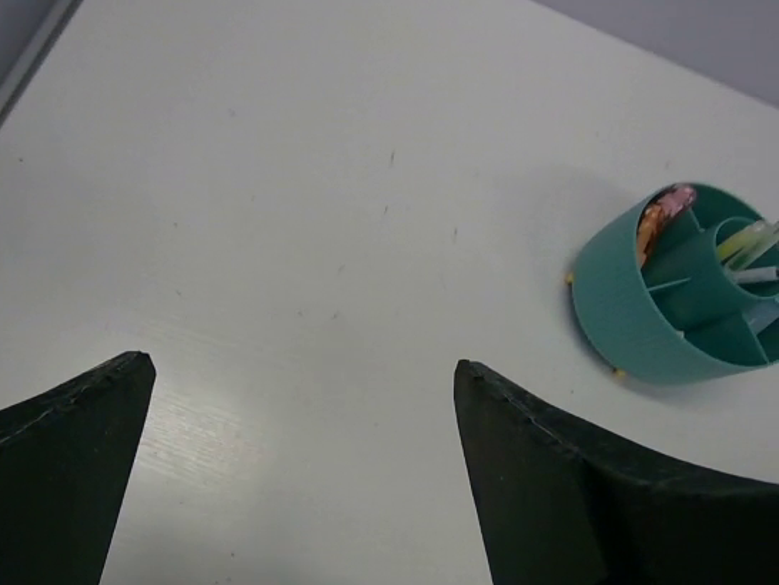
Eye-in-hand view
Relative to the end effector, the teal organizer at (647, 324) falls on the right.
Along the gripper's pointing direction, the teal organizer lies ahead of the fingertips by six inches.
